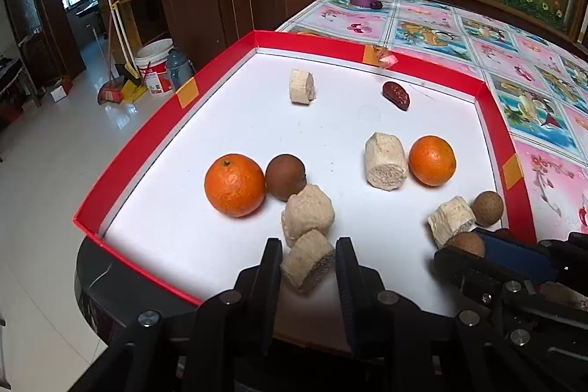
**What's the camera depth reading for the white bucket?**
The image puts the white bucket at a depth of 140.7 cm.

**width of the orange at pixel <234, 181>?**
A gripper closing on the orange at pixel <234, 181> needs an opening of about 3.3 cm.

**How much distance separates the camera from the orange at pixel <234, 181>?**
From where the picture was taken, the orange at pixel <234, 181> is about 13.1 cm away.

